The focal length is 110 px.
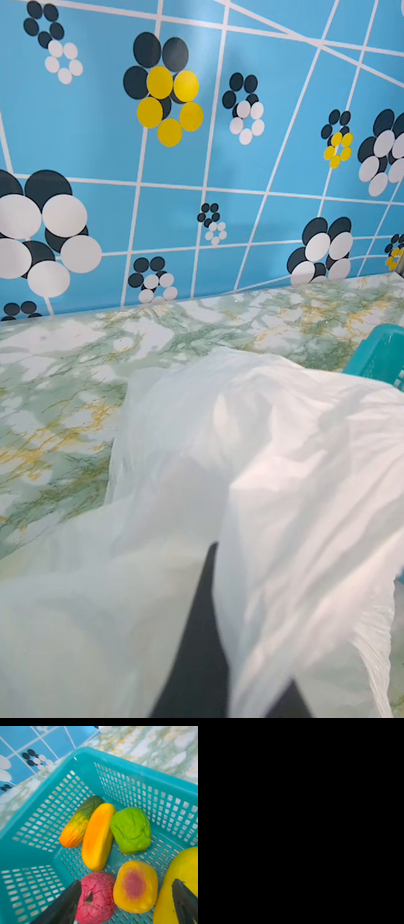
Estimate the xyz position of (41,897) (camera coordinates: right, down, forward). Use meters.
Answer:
(-0.088, 0.109, 0.209)

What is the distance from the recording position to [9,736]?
44.0cm

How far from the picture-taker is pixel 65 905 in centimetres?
7.5

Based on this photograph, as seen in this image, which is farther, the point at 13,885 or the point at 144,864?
the point at 13,885

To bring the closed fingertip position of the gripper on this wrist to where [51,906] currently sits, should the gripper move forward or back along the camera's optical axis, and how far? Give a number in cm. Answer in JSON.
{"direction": "back", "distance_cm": 2.4}

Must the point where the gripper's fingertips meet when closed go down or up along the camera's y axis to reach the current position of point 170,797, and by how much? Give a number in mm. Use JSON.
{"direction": "up", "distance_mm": 83}

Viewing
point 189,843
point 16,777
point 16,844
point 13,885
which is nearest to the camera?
point 189,843

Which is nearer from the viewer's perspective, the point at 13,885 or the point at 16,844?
the point at 13,885

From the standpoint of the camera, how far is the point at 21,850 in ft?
0.856

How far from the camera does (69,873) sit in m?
0.267

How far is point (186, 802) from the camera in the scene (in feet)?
0.392

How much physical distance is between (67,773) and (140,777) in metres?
0.155

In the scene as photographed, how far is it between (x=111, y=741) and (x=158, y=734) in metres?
0.152

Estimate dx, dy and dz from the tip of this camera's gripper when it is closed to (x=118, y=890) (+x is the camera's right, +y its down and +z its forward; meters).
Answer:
(0.005, 0.036, 0.056)

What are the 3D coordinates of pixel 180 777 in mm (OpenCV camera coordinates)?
(181, -101, 212)

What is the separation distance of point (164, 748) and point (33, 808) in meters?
0.335

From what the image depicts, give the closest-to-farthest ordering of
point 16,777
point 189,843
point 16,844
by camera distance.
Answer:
1. point 189,843
2. point 16,844
3. point 16,777

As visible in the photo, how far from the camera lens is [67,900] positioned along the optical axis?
0.078 metres

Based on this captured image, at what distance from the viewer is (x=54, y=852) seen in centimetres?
29.7

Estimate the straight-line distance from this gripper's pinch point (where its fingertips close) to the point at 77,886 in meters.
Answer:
0.038

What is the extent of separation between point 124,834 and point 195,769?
0.218 meters

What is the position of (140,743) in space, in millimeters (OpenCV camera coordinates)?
(123, -227, 303)

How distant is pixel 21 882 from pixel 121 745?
0.395 m

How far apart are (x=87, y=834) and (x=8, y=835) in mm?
138

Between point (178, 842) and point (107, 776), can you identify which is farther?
point (107, 776)

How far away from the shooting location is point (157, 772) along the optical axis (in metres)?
0.130

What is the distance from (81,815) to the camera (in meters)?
0.245
